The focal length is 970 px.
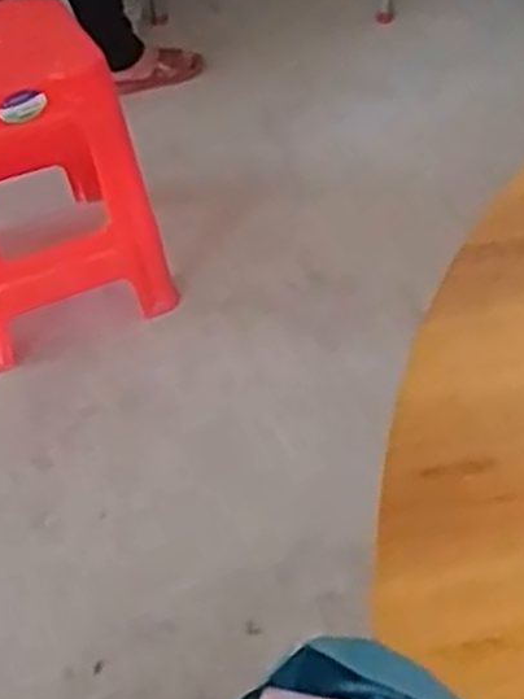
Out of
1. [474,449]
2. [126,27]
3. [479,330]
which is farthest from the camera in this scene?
[126,27]

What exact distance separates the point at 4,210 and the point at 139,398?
0.473 meters

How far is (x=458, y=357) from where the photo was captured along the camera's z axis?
523mm

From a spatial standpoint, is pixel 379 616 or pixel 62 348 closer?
pixel 379 616

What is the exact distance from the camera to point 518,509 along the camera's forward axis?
0.464 meters

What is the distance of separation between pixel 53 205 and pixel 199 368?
455 mm

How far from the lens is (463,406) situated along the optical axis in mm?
502

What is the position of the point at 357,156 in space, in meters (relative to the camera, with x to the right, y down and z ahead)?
(0.194, -0.394, 1.962)

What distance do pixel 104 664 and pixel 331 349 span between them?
56.5 centimetres

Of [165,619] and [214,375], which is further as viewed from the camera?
[214,375]

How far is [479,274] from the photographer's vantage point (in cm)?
57.8

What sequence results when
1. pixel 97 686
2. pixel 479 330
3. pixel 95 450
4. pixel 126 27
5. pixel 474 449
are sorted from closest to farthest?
pixel 474 449
pixel 479 330
pixel 97 686
pixel 95 450
pixel 126 27

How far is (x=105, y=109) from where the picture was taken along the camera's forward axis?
1.364m

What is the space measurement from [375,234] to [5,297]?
0.699 m

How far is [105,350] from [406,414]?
1.107 m

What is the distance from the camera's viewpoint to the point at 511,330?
1.780ft

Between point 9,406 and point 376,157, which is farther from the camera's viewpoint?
point 376,157

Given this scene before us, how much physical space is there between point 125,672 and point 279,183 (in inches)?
35.28

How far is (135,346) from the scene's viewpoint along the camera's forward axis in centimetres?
155.9

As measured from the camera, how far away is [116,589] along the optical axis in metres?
1.261

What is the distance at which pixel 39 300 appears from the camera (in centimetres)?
149.4

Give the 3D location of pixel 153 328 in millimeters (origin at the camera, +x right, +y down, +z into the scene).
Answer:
(-179, -35, 1604)

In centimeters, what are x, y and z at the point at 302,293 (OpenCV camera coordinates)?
(6.5, -9.0, 155.1)
